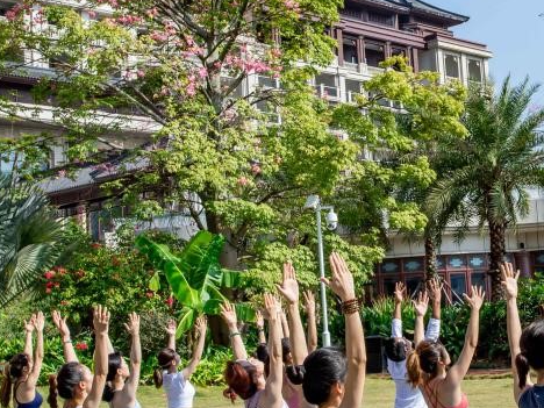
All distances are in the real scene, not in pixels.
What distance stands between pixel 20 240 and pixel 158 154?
3639 mm

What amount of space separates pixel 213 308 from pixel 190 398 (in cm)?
858

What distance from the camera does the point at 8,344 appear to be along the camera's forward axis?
87.1ft

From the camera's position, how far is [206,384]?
23.9m

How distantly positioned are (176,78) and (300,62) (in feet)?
11.5

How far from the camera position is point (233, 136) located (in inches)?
918

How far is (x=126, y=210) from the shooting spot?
83.2ft

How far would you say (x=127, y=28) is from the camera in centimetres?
2372

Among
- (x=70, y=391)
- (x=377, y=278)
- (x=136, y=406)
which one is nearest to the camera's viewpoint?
(x=70, y=391)

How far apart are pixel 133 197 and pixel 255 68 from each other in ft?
13.2

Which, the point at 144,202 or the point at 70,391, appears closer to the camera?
the point at 70,391

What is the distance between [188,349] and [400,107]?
8.03 meters

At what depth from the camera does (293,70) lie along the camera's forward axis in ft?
80.4

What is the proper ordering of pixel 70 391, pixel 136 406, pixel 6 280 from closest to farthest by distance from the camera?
pixel 70 391, pixel 136 406, pixel 6 280

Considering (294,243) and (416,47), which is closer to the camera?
(294,243)

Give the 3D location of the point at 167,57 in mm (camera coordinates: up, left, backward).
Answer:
(3272, 2285, -23815)

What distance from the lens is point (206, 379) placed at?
23999 mm

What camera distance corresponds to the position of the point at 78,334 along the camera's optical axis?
2729cm

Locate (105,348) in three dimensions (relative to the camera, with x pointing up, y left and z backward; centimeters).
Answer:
(-103, 118, -791)

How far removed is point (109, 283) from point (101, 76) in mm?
4473

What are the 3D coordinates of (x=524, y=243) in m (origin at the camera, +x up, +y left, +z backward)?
(-1.42, -8.94, -36.75)

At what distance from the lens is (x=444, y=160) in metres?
30.8

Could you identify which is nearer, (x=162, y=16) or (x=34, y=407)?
(x=34, y=407)
